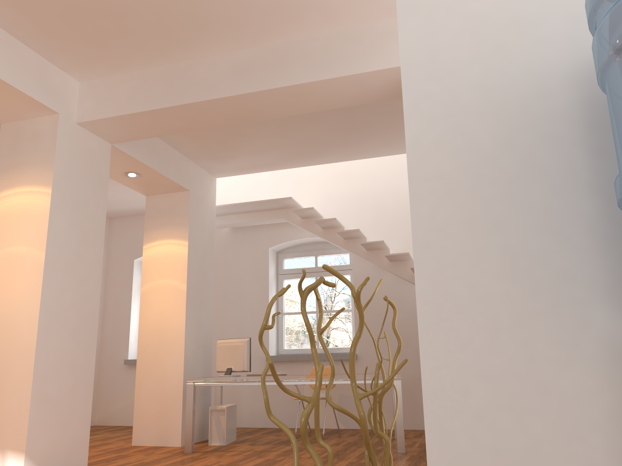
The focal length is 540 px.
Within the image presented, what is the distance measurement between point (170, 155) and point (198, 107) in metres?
1.89

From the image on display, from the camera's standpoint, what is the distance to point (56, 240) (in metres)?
4.46

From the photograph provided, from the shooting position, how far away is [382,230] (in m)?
7.84

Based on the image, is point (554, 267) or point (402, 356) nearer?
point (554, 267)

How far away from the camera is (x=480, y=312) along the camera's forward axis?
1119 millimetres

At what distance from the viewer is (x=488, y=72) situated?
123 centimetres

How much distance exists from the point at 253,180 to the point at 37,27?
474 centimetres

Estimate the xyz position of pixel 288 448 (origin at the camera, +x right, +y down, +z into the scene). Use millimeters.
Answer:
(-234, 2279, 5685)

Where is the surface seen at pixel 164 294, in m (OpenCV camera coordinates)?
(-1.76, 0.74, 6.47)

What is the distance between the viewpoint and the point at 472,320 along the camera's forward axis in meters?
1.12

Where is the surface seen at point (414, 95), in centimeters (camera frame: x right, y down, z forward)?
(24, -32, 127)

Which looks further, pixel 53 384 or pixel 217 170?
pixel 217 170

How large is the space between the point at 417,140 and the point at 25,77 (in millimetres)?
4089

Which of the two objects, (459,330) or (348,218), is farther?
(348,218)

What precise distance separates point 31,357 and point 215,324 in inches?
166

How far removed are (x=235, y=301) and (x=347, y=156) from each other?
3.00 meters

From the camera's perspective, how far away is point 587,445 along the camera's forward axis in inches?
39.7

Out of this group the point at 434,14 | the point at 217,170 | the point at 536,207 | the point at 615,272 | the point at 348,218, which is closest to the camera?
the point at 615,272

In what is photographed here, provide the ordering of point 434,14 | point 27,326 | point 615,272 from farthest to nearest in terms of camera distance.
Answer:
point 27,326 > point 434,14 > point 615,272

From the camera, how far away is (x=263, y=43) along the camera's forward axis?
437cm

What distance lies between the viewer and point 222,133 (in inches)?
237

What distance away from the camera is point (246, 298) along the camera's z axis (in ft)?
27.0

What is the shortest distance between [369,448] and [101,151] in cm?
452
